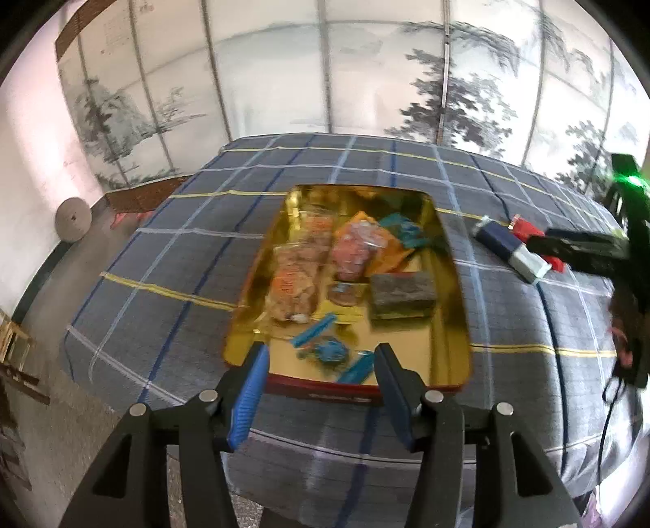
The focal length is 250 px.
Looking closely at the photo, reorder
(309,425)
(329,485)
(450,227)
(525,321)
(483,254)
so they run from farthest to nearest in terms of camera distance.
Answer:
(450,227) > (483,254) > (525,321) > (309,425) > (329,485)

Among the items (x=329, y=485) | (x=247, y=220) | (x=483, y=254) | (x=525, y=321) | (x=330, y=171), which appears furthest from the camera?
(x=330, y=171)

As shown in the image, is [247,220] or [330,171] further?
[330,171]

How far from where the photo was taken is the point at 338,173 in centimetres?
43.3

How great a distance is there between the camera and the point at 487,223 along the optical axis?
0.296 meters

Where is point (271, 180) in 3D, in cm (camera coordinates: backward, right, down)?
(-42.9, -9.7, -15.2)

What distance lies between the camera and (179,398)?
17.2 cm

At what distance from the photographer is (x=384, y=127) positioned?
95.9 cm

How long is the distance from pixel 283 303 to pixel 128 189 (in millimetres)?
1998

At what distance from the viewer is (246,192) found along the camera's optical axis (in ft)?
1.335

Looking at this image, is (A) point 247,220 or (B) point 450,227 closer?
(B) point 450,227

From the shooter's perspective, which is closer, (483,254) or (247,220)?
(483,254)

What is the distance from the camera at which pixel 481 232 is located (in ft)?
0.947

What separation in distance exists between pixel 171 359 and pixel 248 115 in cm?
115.4

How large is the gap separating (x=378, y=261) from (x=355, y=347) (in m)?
0.093

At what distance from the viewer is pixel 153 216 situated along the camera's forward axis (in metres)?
0.392

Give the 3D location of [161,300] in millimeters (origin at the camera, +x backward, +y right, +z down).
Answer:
(-252, -196, 41)

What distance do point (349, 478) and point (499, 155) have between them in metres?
1.304

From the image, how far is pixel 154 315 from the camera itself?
0.237 m

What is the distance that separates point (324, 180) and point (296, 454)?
1.290 ft

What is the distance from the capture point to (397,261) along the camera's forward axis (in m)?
0.257

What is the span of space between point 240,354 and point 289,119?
1.121m

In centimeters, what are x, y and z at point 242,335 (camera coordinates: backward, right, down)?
(-19.1, -6.8, 5.9)
